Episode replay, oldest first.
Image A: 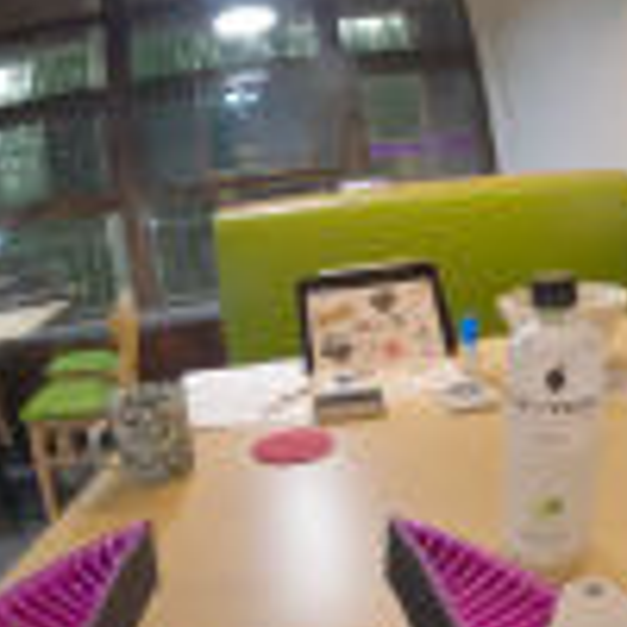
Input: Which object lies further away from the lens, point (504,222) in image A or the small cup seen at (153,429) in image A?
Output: point (504,222) in image A
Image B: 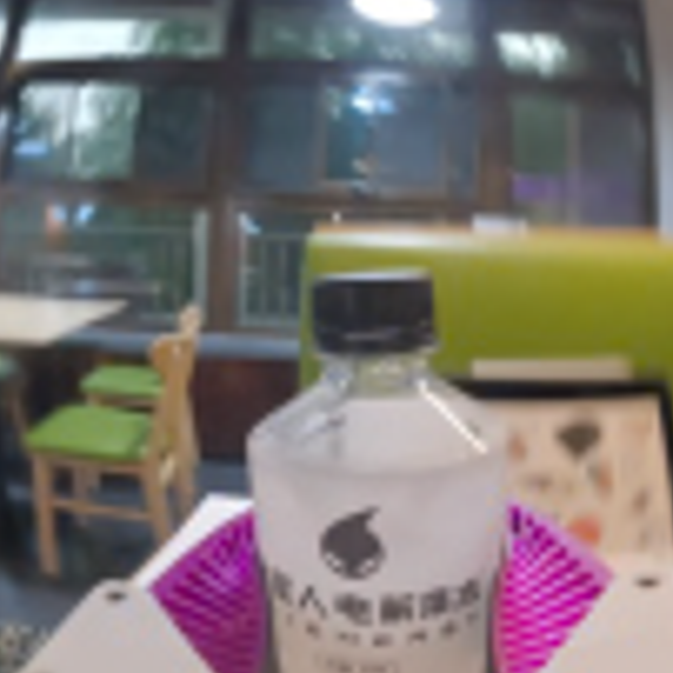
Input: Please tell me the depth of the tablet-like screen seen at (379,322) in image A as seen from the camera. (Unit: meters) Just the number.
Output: 0.89
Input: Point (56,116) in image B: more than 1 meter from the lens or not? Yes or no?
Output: Yes
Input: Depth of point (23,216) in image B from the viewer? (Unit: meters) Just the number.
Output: 2.63
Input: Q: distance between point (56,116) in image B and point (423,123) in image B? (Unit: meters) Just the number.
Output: 1.85
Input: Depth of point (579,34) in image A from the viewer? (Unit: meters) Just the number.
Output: 1.63
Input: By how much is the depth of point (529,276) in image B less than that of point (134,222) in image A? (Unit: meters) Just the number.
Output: 1.94
